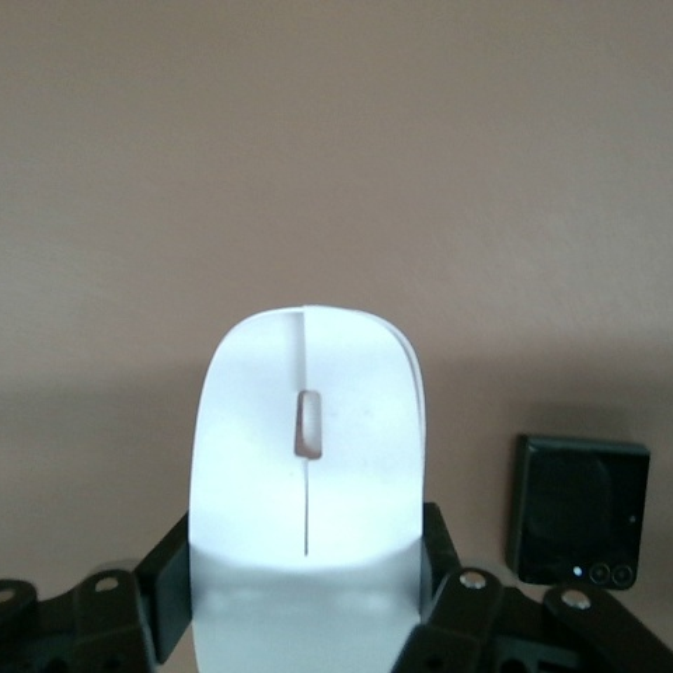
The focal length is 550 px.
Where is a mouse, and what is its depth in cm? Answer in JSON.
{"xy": [306, 483], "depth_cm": 13.0}
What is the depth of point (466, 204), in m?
0.31
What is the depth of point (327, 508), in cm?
13.0
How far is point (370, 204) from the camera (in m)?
0.31
